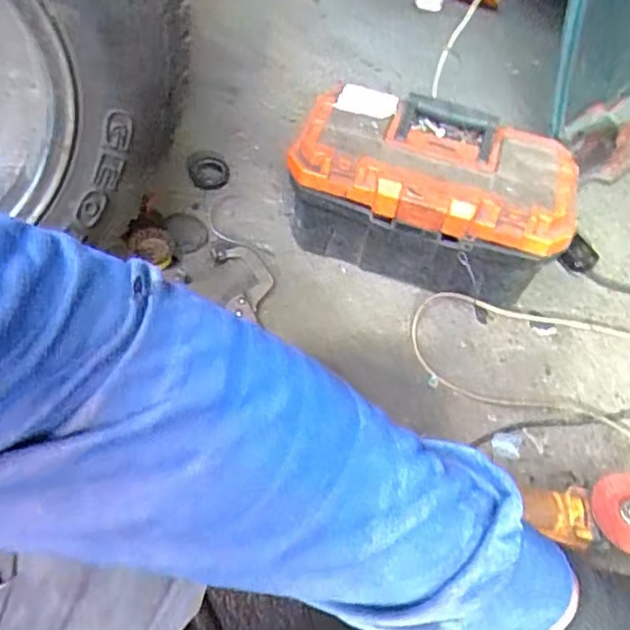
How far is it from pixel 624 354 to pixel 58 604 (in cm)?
85.5

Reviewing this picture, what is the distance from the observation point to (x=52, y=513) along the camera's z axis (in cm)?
22.2

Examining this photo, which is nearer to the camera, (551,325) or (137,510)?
(137,510)

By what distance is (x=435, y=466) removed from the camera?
0.272m

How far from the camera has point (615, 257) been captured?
101.3 cm

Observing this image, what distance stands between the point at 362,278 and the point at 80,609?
0.718 meters

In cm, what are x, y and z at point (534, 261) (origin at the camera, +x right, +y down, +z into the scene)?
(30.0, -7.3, 82.5)

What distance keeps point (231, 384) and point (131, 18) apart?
49.5 cm

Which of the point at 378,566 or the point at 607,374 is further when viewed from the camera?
the point at 607,374

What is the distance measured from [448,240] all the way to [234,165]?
421 mm

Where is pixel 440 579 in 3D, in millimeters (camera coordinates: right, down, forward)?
(53, 112, 257)

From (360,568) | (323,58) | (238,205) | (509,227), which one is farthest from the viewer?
(323,58)

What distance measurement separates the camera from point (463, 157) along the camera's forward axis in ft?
2.717

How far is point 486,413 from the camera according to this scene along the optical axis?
0.835 metres

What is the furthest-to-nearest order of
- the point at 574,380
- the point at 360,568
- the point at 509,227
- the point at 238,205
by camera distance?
the point at 238,205, the point at 574,380, the point at 509,227, the point at 360,568

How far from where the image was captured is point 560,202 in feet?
2.611

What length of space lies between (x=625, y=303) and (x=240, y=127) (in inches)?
28.76

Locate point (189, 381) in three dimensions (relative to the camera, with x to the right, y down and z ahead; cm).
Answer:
(-4.5, 2.4, 21.8)

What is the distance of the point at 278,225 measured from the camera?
1008 millimetres

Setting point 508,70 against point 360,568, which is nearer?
point 360,568

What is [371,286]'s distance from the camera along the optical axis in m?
0.936

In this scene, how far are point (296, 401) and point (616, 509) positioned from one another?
0.587m

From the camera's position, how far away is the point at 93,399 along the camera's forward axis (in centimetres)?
21.0
